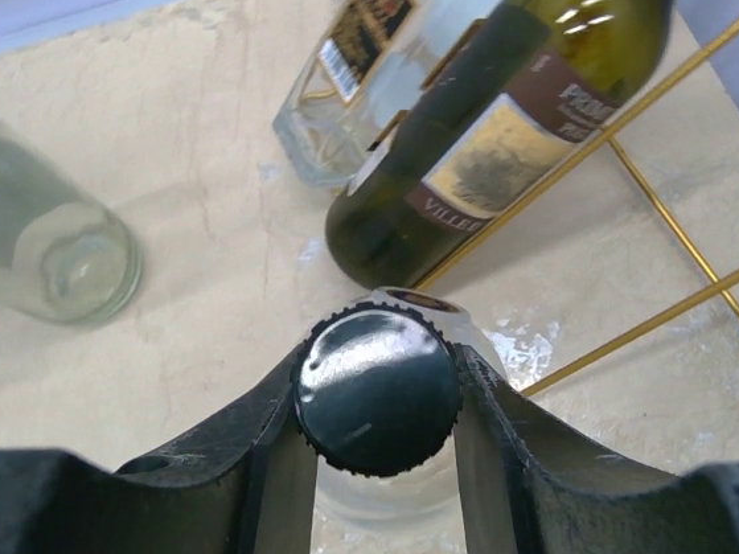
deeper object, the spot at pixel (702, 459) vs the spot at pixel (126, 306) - The spot at pixel (126, 306)
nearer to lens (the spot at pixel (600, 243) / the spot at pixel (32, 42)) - The spot at pixel (600, 243)
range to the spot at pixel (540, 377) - 353 millimetres
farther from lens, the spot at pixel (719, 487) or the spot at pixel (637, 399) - The spot at pixel (637, 399)
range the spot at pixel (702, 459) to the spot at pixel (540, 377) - 105 millimetres
